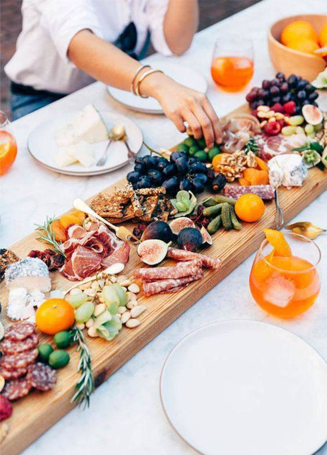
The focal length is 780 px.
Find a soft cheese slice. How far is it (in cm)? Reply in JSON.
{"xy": [83, 128], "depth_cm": 136.4}
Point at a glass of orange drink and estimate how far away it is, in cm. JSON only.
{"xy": [286, 274], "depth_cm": 99.1}
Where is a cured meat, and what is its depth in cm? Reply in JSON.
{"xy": [168, 271], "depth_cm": 107.3}
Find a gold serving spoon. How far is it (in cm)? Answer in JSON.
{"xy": [94, 215], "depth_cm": 117.0}
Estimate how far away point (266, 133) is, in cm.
137.3
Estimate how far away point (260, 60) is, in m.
1.665
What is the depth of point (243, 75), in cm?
152.9
